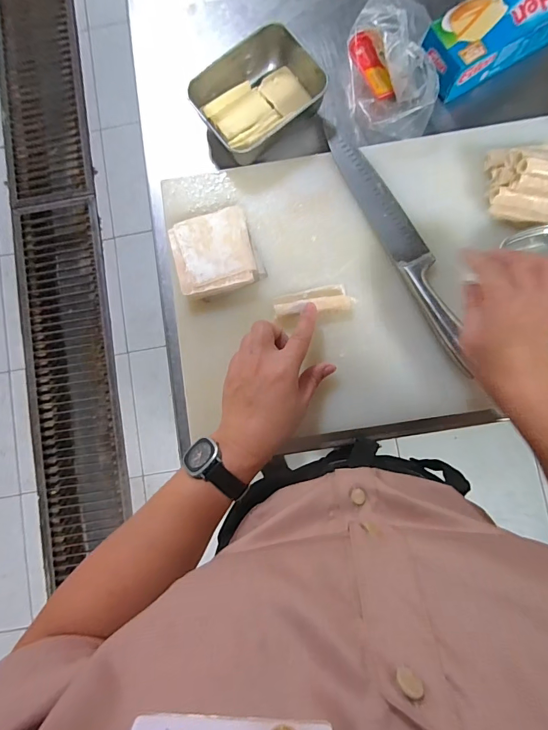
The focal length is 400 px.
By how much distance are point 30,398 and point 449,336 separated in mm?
1413

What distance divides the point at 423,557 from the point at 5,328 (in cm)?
162.2

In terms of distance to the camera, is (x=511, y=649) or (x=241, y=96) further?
(x=241, y=96)

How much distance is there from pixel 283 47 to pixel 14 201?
1.418 meters

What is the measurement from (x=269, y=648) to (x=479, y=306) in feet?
0.963

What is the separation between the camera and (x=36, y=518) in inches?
53.70

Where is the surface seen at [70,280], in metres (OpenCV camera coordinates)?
(-0.802, -0.332, 1.582)

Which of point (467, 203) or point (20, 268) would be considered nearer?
point (467, 203)

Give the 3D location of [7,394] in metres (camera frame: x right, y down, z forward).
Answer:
(-0.929, 0.104, 1.404)

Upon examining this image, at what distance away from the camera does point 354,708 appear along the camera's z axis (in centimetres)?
16.2

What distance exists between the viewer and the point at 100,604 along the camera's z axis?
0.296 metres

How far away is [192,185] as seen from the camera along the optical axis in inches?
18.00

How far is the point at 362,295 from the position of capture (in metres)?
0.435

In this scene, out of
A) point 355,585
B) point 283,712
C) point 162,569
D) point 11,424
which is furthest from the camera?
point 11,424

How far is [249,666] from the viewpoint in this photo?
0.582ft

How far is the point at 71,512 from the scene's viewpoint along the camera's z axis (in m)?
1.430

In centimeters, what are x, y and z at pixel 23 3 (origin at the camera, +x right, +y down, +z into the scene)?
(-101.6, -146.6, 162.9)

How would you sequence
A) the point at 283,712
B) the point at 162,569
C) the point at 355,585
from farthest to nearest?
the point at 162,569
the point at 355,585
the point at 283,712

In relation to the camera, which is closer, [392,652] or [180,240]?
[392,652]

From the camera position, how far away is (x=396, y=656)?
0.568 ft

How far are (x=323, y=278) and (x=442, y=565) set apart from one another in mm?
311

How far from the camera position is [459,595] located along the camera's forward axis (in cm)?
18.7

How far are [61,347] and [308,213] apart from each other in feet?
4.549
